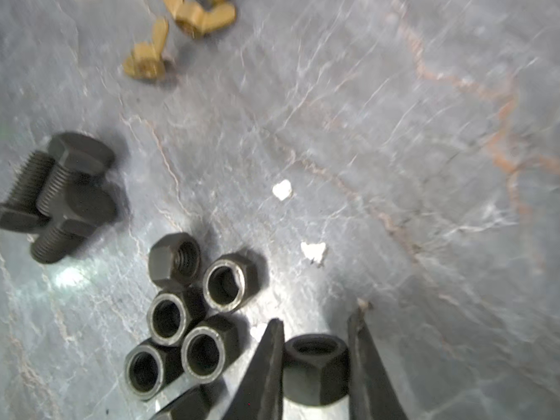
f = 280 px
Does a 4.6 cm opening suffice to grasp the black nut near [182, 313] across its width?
yes

